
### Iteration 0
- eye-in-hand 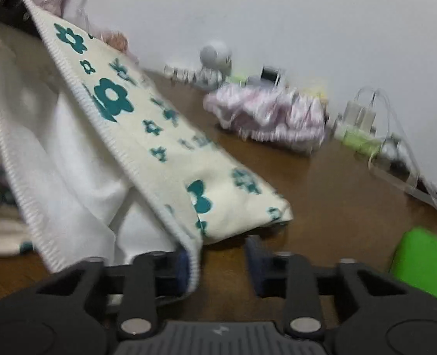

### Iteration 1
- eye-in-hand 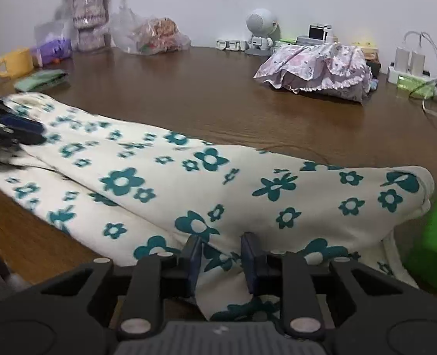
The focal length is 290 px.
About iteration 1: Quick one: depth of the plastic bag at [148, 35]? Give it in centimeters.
74.0 cm or so.

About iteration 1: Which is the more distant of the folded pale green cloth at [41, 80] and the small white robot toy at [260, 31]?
The small white robot toy is further away.

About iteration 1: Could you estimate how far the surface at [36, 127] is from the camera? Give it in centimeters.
I'd estimate 28.5 cm.

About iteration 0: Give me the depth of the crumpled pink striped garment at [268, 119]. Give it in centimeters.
Estimated at 41.2 cm.

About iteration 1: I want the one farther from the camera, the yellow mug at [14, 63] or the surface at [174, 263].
Looks like the yellow mug at [14, 63].

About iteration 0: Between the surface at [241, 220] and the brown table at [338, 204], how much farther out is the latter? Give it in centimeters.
Roughly 11.5 cm farther from the camera.

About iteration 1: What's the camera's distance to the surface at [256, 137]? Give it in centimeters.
Roughly 32.0 cm from the viewpoint.

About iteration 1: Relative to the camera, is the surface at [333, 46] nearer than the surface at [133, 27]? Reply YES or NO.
YES.

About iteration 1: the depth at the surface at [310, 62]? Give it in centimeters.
Close to 40.8 cm.

